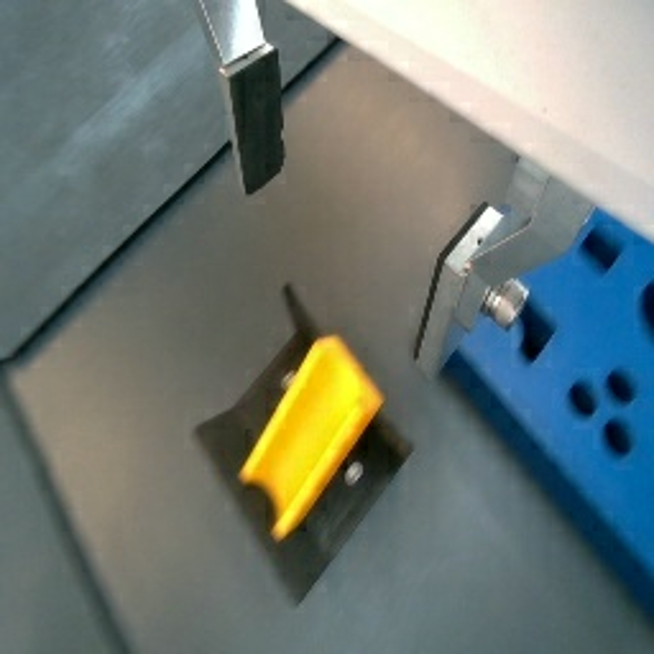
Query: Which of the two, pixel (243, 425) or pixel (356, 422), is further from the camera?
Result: Pixel (243, 425) is the more distant one.
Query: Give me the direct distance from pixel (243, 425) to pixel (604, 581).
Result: It comes to 27.8 cm.
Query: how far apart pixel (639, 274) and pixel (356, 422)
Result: ~22.7 cm
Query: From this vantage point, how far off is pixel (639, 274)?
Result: Maybe 28.6 cm.
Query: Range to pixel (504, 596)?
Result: Roughly 28.3 cm from the viewpoint.
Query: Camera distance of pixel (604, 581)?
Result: Looks like 28.0 cm.
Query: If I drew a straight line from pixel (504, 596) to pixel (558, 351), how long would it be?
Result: ~13.7 cm
